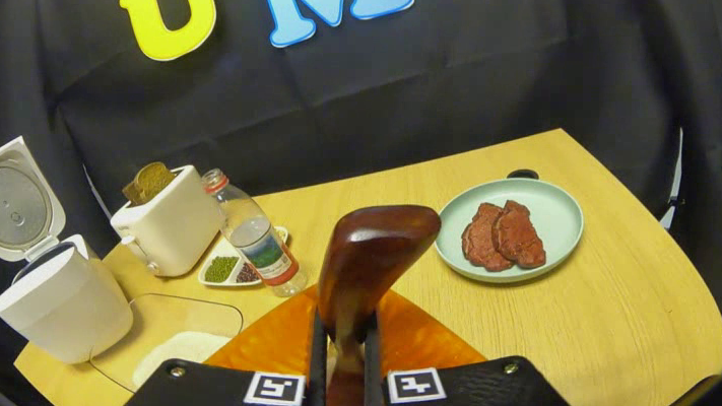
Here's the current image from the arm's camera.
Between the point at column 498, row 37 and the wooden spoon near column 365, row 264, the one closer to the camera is the wooden spoon near column 365, row 264.
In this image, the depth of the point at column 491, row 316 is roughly 31.8 centimetres.
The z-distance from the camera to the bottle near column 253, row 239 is 39.3 centimetres.
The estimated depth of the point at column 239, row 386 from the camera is 7.1 centimetres.
